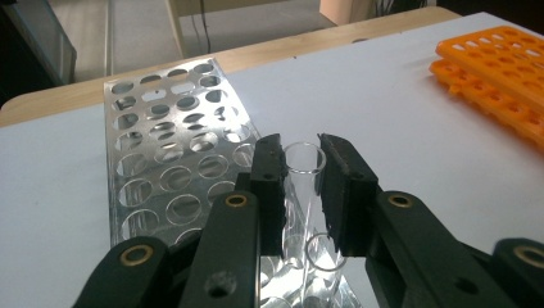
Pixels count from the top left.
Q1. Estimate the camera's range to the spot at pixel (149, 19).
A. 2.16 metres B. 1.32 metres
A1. A. 2.16 metres

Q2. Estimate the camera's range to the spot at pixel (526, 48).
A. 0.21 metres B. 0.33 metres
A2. B. 0.33 metres

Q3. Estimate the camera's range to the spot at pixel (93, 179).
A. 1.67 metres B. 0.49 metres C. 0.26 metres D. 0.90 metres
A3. C. 0.26 metres

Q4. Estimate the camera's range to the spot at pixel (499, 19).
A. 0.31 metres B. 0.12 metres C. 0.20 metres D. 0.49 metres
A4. D. 0.49 metres

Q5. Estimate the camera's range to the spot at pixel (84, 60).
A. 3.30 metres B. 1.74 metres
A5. B. 1.74 metres

